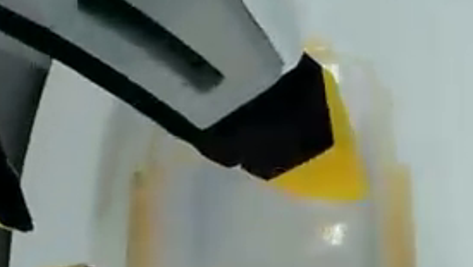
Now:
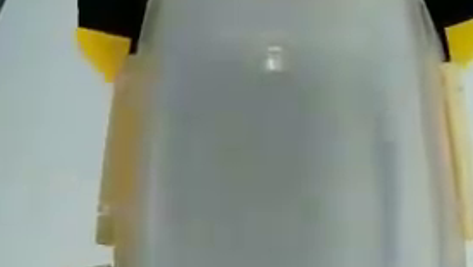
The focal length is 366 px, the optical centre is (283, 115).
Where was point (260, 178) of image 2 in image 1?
[253, 218]
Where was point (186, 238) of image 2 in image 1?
[193, 264]
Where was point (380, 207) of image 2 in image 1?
[353, 246]
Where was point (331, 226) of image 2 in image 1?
[309, 260]
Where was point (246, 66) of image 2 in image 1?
hidden
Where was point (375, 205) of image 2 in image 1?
[348, 244]
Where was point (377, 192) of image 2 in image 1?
[351, 233]
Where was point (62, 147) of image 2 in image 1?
[101, 190]
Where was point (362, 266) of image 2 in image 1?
out of view
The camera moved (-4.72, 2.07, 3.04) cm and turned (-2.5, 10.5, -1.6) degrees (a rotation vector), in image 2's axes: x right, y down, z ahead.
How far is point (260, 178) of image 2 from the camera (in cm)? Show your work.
In image 1: (253, 218)
Lens distortion: small
Without the rotation = (253, 218) rotated by (2.5, -10.5, 1.6) degrees = (182, 202)
Shift in x = 182 - 260 = -78 px
Pixels from centre = 182 - 283 = -101 px
Depth = (focal length * move right - pixels from centre * move ahead) / shift = (366 * (-4.72) - (-101) * 3.04) / (-78) = (-1727.52 - (-307.04)) / (-78) = -1420.48 / (-78) = 18.2 cm
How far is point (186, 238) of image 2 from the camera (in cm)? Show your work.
In image 1: (193, 264)
Lens distortion: too large to triangulate
Depth: about 16.4 cm
